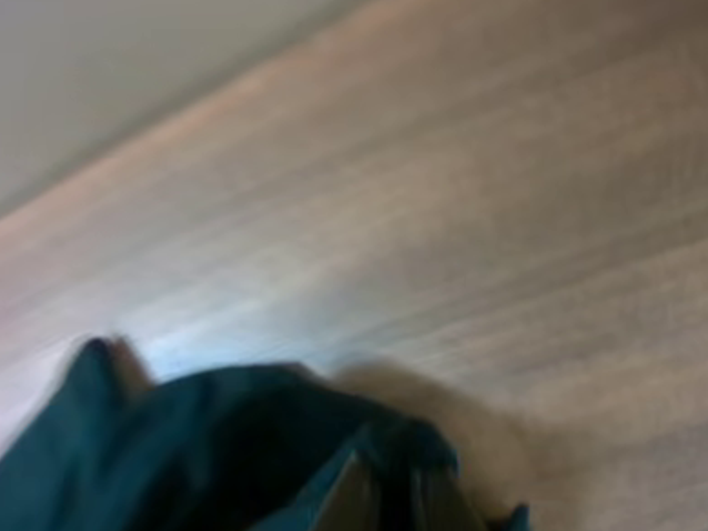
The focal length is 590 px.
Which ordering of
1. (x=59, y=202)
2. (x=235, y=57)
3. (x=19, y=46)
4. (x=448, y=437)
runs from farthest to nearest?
(x=59, y=202)
(x=235, y=57)
(x=19, y=46)
(x=448, y=437)

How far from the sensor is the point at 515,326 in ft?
1.118

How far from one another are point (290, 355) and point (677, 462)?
0.240 m

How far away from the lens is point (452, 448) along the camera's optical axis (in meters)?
0.345

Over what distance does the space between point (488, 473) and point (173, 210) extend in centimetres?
29.8

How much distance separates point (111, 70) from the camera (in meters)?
0.420

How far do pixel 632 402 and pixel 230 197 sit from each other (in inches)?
11.95

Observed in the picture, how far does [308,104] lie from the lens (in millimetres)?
428

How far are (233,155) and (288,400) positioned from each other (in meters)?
0.188

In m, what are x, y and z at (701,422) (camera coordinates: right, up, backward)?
(0.181, -0.082, -0.292)

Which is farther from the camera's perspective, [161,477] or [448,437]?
[161,477]

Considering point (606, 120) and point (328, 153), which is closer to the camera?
point (606, 120)

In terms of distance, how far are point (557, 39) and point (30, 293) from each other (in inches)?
17.97

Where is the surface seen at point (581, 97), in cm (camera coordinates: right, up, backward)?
(13.9, 10.3, -34.6)

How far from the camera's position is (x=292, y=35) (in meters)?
0.438

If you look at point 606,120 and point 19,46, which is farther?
point 19,46

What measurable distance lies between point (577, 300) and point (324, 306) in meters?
0.162

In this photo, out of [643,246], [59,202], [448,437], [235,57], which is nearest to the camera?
[643,246]

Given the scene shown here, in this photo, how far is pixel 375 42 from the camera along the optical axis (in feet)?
1.356

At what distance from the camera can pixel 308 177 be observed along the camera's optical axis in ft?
1.371

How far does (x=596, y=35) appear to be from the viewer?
34.8cm

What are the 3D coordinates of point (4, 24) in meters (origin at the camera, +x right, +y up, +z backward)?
(-0.203, 0.141, -0.359)

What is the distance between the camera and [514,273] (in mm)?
346
